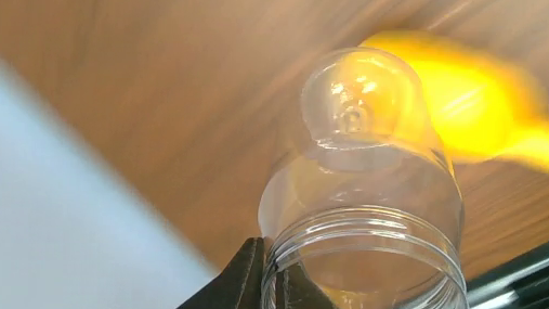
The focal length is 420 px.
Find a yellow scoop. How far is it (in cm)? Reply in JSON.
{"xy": [486, 105], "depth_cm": 27.1}
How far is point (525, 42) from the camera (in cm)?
27.4
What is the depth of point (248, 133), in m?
0.346
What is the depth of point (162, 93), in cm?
34.4
